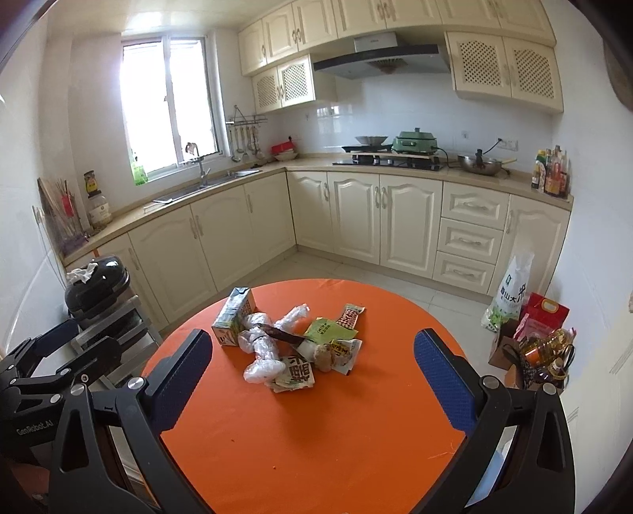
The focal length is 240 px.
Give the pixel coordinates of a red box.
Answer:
(544, 312)

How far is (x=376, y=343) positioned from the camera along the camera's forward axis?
1.305 feet

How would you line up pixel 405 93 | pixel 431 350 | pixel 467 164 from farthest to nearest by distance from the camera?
pixel 405 93 > pixel 467 164 > pixel 431 350

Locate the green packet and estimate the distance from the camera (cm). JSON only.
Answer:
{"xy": [328, 330], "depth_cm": 41.4}

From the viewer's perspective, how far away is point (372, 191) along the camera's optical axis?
1.57 metres

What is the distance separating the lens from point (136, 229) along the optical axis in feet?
3.74

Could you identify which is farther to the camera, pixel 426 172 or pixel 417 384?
pixel 426 172

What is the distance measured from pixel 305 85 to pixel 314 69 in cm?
28.9

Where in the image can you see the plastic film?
[263, 350]

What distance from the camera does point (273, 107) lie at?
204.5 centimetres

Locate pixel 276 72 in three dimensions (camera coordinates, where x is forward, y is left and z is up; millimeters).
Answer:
(1802, 329, 1797)

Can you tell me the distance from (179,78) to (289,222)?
5.890ft

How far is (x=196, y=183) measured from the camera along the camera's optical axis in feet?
6.20

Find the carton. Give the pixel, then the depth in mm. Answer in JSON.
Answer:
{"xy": [234, 316], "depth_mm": 424}

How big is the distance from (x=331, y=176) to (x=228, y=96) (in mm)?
1383

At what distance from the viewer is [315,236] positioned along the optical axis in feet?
6.96

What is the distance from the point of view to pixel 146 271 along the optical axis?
1245 millimetres

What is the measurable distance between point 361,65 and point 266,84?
3.586ft

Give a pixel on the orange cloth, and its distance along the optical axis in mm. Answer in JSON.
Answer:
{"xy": [317, 435], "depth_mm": 265}

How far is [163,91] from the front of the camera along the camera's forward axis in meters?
1.45

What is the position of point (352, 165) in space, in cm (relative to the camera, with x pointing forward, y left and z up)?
(160.7, -29.4, 66.9)

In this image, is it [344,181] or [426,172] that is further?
[344,181]

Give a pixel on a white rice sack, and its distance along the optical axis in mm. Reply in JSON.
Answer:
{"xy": [510, 293], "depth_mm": 945}
